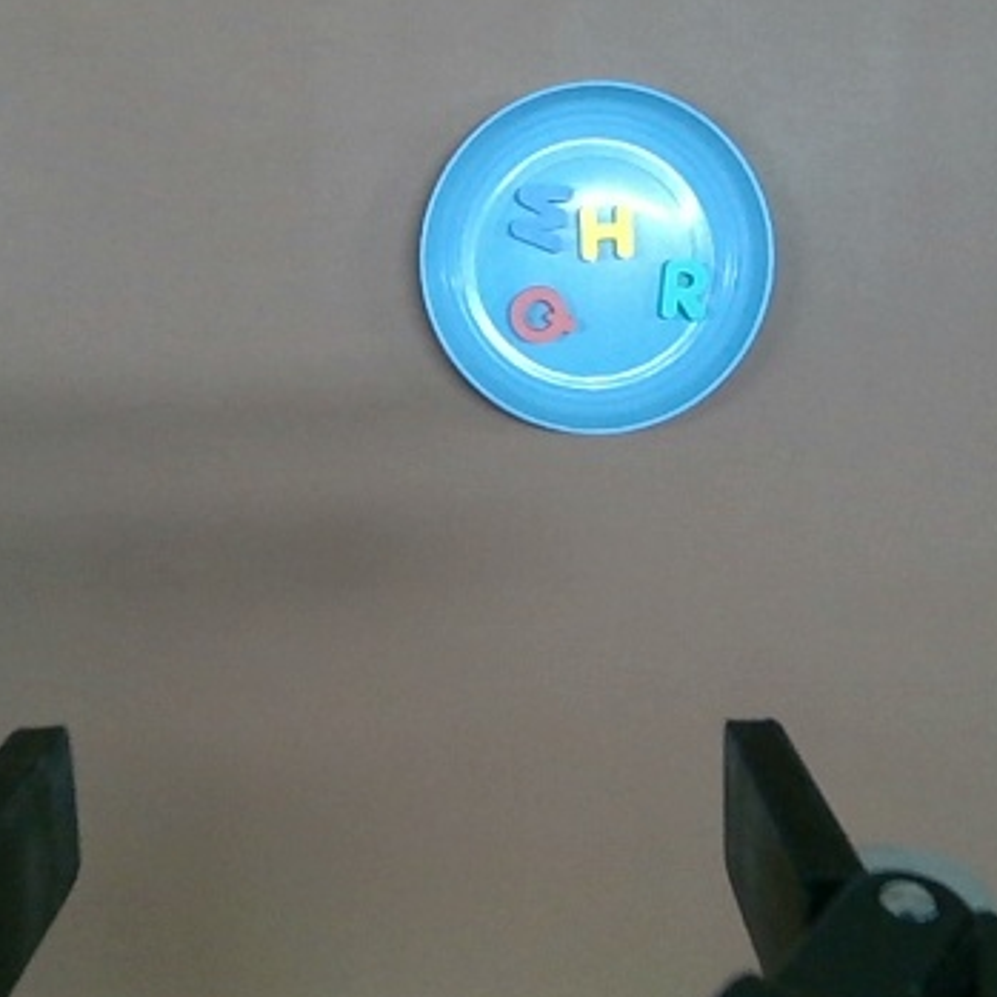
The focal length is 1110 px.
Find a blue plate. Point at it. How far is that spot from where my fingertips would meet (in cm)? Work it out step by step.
Where the fingertips would meet: pixel (401, 738), depth ≈ 16.4 cm
Blue plate: pixel (598, 224), depth ≈ 63.5 cm
Ahead = object depth - fingertip depth = 63.5 - 16.4 = 47.1 cm
Right of the fingertips ≈ 8.2 cm
Down from the fingertips ≈ -12.4 cm
Straight-line distance = √(ahead² + right² + down²) = √(47.1² + 8.2² + (-12.4)²) = 49.4 cm
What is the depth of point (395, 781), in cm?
67.1
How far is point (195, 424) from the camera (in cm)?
65.7
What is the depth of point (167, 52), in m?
0.64
